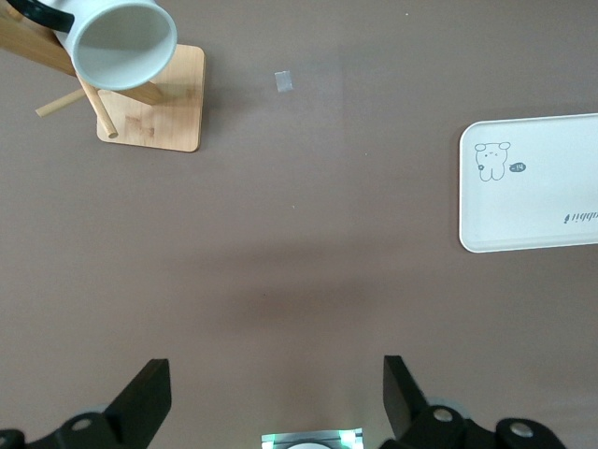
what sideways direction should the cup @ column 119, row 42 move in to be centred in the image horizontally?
right
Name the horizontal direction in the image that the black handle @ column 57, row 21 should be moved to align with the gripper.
right
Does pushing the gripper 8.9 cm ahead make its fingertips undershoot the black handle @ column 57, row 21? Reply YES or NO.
YES.
